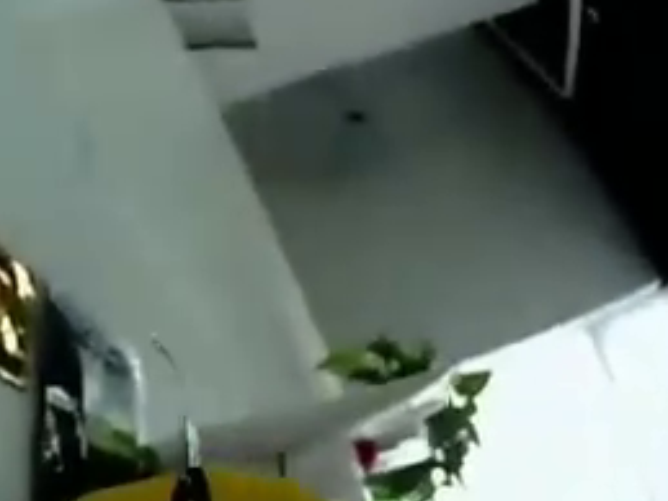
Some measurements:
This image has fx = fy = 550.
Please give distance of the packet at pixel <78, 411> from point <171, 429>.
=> Around 125 millimeters, point to point.
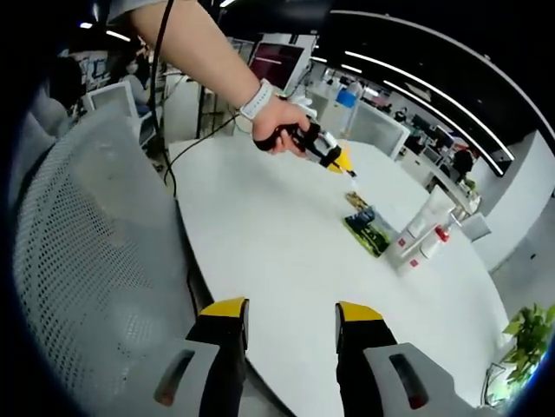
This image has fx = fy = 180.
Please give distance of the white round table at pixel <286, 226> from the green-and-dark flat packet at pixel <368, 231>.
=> Around 195 millimeters, point to point.
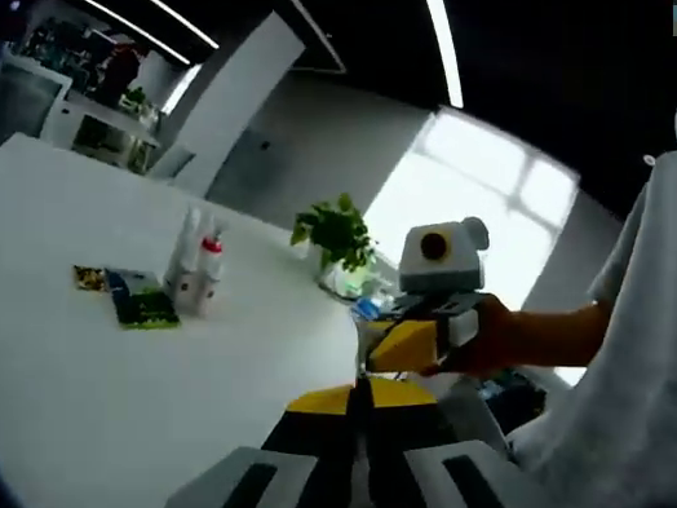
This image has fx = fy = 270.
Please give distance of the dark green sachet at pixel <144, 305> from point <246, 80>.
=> Around 2902 millimeters, point to point.
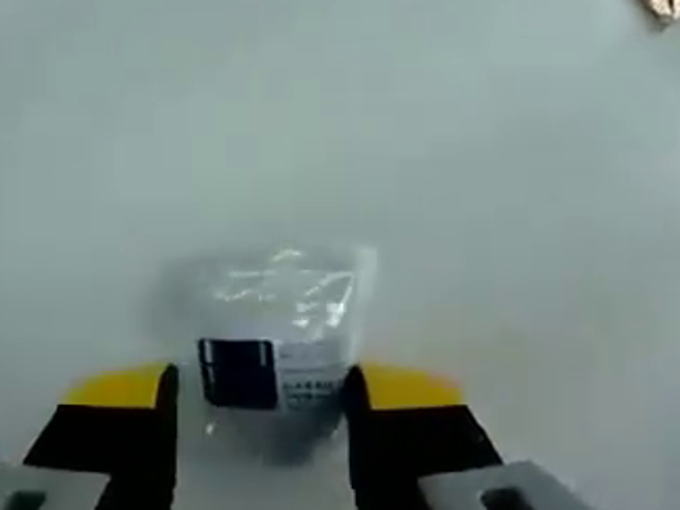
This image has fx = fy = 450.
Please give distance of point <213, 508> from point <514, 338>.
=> Around 109 millimeters, point to point.
